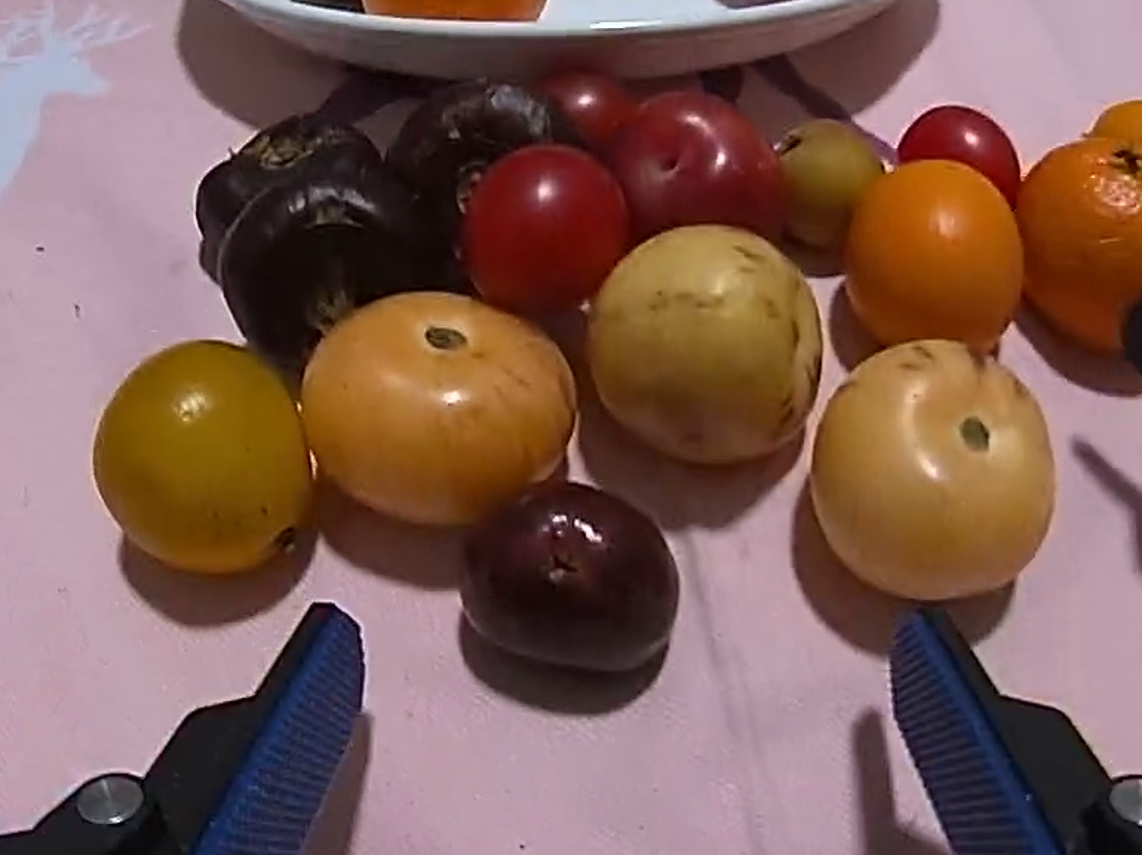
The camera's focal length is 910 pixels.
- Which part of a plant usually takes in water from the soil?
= The roots
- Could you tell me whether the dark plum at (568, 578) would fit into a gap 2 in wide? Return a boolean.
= true
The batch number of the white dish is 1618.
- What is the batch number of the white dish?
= The batch number of the white dish is 1618.
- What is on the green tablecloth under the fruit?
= The tablecloth is pink rather than green, and it has fruit, a plate and dark round items on it.
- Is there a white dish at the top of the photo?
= Yes, part of a white dish can be seen along the top edge.
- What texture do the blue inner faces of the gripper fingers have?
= Fine ridges
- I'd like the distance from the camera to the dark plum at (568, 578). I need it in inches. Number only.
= 4.8
